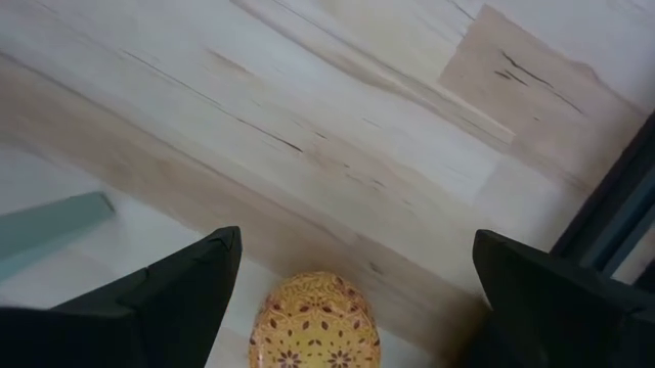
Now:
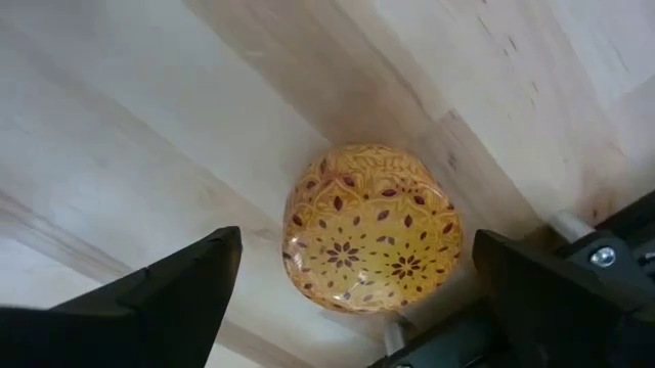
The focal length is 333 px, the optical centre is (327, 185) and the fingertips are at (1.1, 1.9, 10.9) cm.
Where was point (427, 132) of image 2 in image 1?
[345, 251]
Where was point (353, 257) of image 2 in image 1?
[297, 360]
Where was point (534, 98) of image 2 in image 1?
[412, 210]
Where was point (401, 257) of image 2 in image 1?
[332, 353]
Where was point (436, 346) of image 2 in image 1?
out of view
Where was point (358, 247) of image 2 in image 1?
[297, 352]
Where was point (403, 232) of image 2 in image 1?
[325, 335]
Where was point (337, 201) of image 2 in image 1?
[272, 322]
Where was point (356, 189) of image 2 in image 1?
[282, 311]
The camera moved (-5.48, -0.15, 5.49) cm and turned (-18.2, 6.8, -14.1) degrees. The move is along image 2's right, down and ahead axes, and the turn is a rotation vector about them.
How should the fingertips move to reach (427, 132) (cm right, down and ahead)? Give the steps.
Same point in image 1: (345, 251)
Lens distortion: small
With the camera's turn undone = (345, 251) rotated by (18.2, -6.8, 14.1) degrees = (302, 143)
Parallax in x = 302 - 427 = -125 px
Pixels from centre = 302 - 327 = -25 px
Depth = (focal length · move right - pixels from centre · move ahead) / parallax = (333 · (-5.48) - (-25) · 5.49) / (-125) = (-1824.84 - (-137.25)) / (-125) = -1687.59 / (-125) = 13.5 cm
Right of the camera = (x - centre x) · depth / focal length = (427 - 327) · 13.5 / 333 = 4.1 cm
Down from the camera = (y - centre y) · depth / focal length = (132 - 185) · 13.5 / 333 = -2.1 cm
Offset = (right, down, depth) - fingertips = (4.1, -2.1, 13.5) - (1.1, 1.9, 10.9) = (3.0, -4.0, 2.6) cm
Would closing now pinch that exact spot? no
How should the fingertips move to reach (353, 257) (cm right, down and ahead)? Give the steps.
Same point in image 1: (297, 360)
Lens distortion: small
With the camera's turn undone = (297, 360) rotated by (18.2, -6.8, 14.1) degrees = (235, 228)
Parallax in x = 235 - 353 = -118 px
Pixels from centre = 235 - 327 = -92 px
Depth = (focal length · move right - pixels from centre · move ahead) / parallax = (333 · (-5.48) - (-92) · 5.49) / (-118) = (-1824.84 - (-505.08)) / (-118) = -1319.76 / (-118) = 11.2 cm
Right of the camera = (x - centre x) · depth / focal length = (353 - 327) · 11.2 / 333 = 0.9 cm
Down from the camera = (y - centre y) · depth / focal length = (257 - 185) · 11.2 / 333 = 2.4 cm
Offset = (right, down, depth) - fingertips = (0.9, 2.4, 11.2) - (1.1, 1.9, 10.9) = (-0.2, 0.5, 0.3) cm
Would closing now pinch that exact spot? yes
